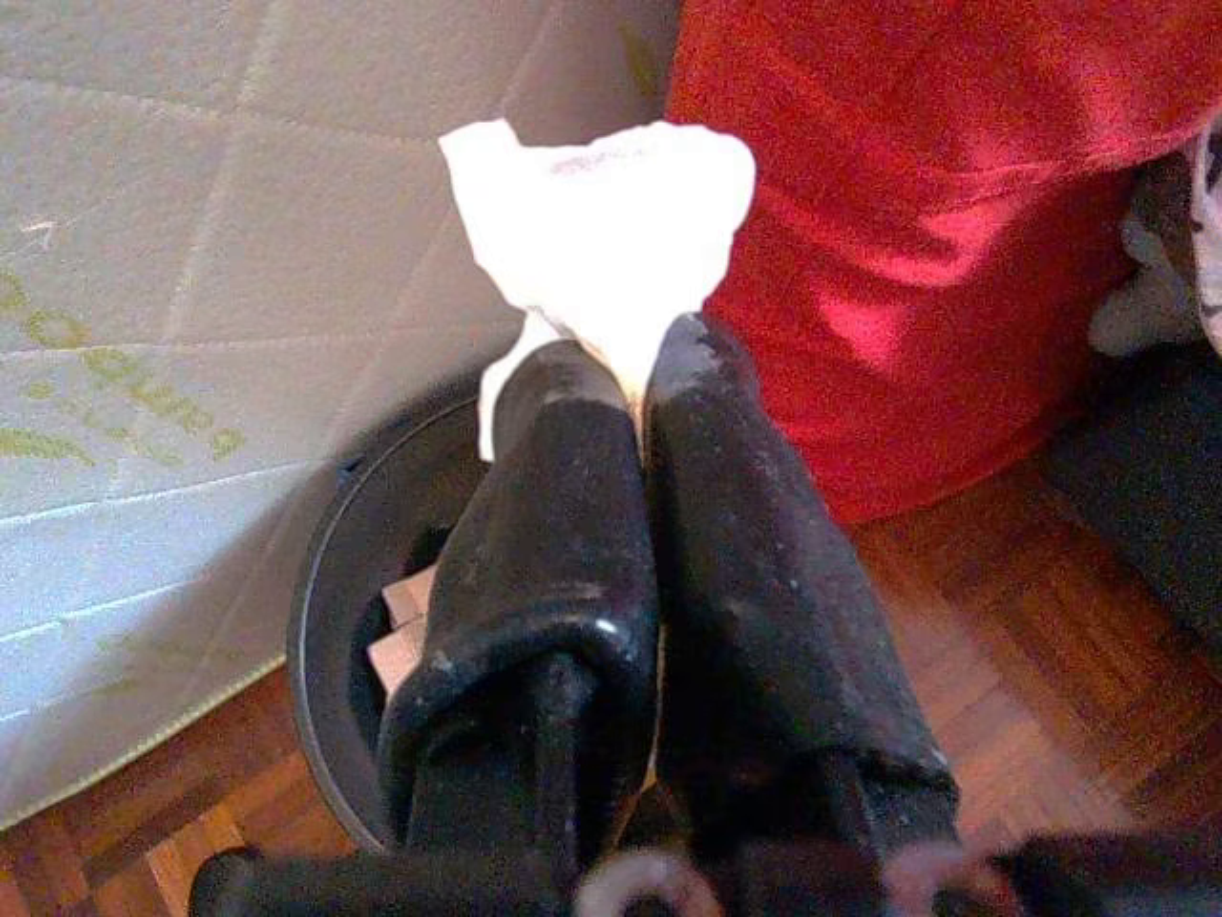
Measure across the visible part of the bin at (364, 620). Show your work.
Actual size ~ 20.9 cm
Endpoints: (320, 785), (427, 393)
Size in the image = sqrt((427 - 320)**2 + (785 - 393)**2) = 406 px
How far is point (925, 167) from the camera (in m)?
0.226
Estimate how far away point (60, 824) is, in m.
0.636
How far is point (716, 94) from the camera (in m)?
0.228
